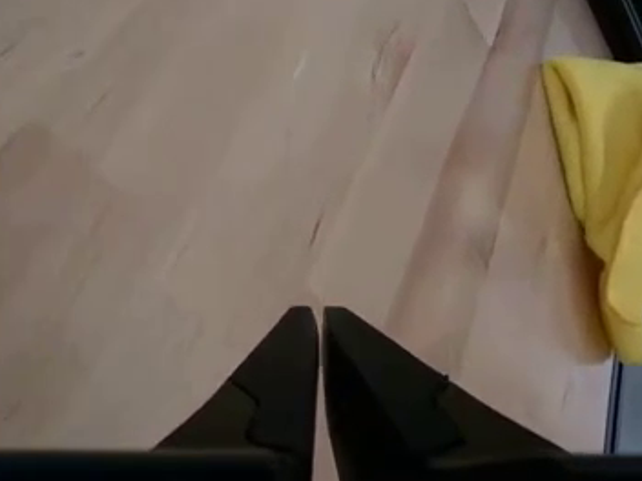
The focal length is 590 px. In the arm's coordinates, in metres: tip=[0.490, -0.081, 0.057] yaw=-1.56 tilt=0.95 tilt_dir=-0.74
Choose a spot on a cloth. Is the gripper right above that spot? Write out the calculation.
Cloth: at (639, 173)
Going straight down, the gripper lands at: (151, 355)
Error right in the picture ≈ 0.274 m
Error up in the picture ≈ 0.113 m
Picture right, in the arm's axes = (cos(yaw), sin(yaw)) = (cos(-1.56), sin(-1.56)) = (0.011, -1.000)
Picture up, in the arm's axes = (-sin(yaw), cos(yaw)) = (1.000, 0.011)
Move = error right * picture right + error up * picture up = 0.274 * (0.011, -1.000) + 0.113 * (1.000, 0.011) = (0.116, -0.273) m
Target = tip + move = (0.490, -0.081) + (0.116, -0.273) = (0.606, -0.354) m
Distance to move = sqrt(0.116^2 + (-0.273)^2) = 0.297 m
Lined up (within 0.02 m)? 0.297 >= 0.02, so no
